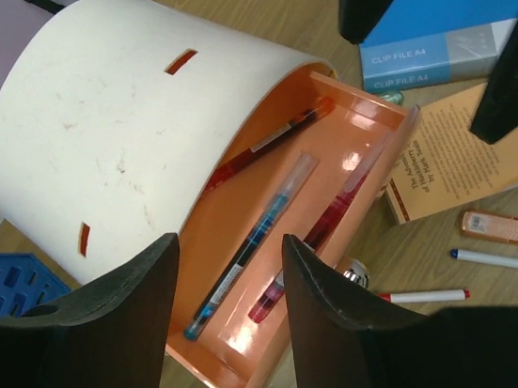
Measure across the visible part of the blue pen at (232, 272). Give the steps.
True size ≈ 14.1 cm
Edges: (189, 338), (310, 156)
Apparent size = √((310 - 189)² + (338 - 156)²) = 219 px
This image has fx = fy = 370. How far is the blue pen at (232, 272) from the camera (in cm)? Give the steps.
Depth = focal length × true size / apparent size = 370 × 14.1 / 219 = 23.8 cm
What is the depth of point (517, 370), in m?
0.030
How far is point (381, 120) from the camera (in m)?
0.218
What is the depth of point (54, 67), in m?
0.223
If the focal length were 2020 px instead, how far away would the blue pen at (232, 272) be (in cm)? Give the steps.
Depth = focal length × true size / apparent size = 2020 × 14.1 / 219 = 130.1 cm
